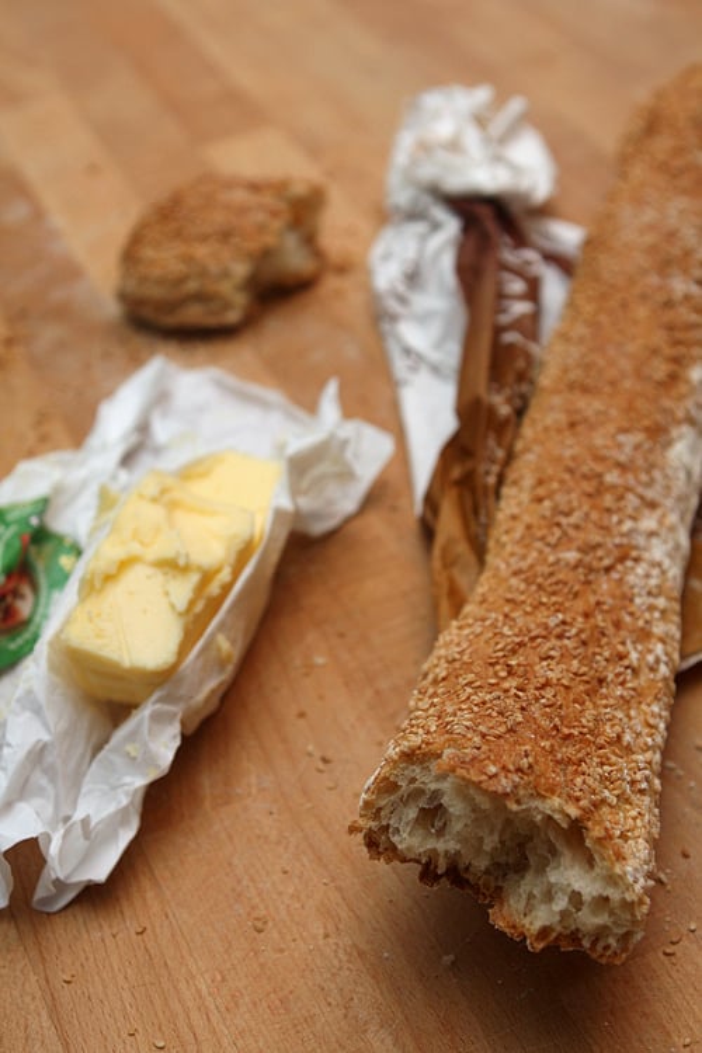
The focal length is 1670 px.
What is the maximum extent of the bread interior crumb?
6.3 cm
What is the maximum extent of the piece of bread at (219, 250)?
7.0 cm
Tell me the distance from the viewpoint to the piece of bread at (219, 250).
51.7 cm
